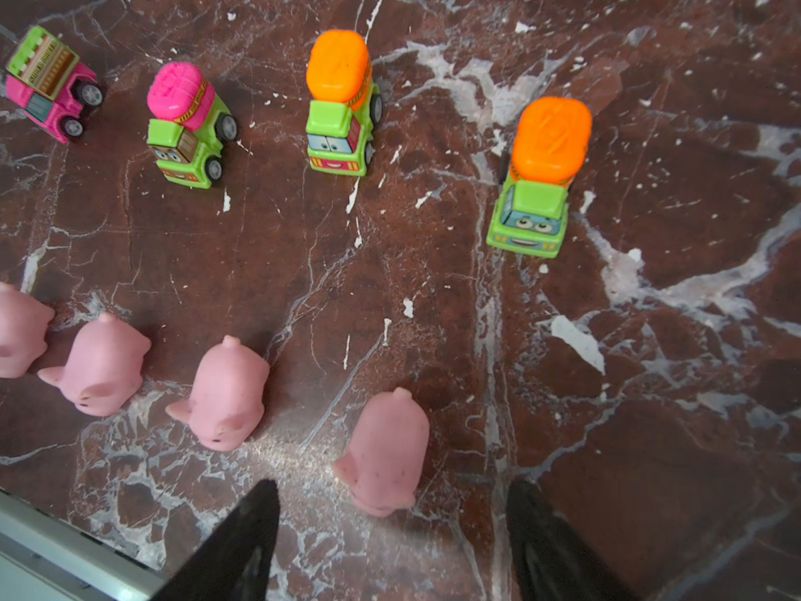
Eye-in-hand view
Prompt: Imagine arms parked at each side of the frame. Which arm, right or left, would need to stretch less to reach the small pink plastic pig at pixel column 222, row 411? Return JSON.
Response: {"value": "left"}

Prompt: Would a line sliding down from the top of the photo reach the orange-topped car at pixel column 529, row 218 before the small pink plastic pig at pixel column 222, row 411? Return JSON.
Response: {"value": "yes"}

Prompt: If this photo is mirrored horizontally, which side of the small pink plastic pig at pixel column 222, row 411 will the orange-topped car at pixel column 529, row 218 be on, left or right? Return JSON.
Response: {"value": "left"}

